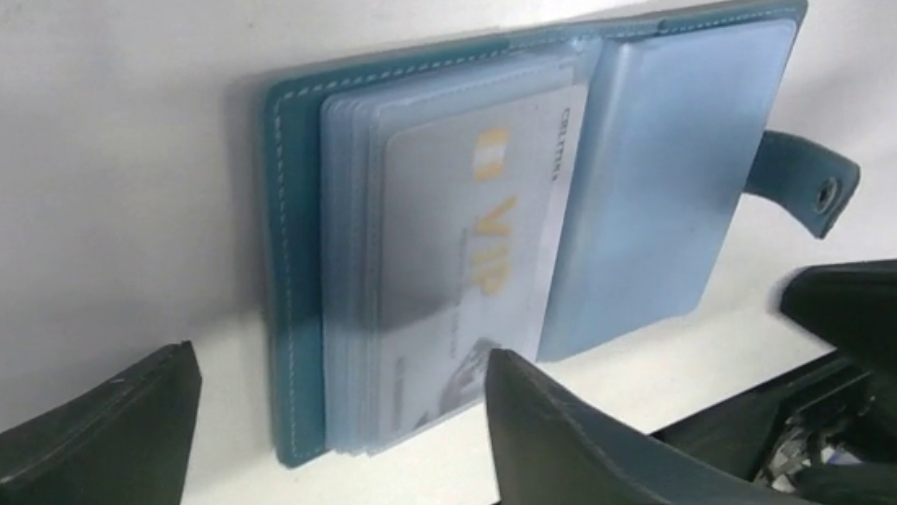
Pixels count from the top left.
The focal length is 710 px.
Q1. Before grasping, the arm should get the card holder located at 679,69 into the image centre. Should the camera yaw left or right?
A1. right

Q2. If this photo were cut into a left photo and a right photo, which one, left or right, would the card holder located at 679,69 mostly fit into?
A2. right

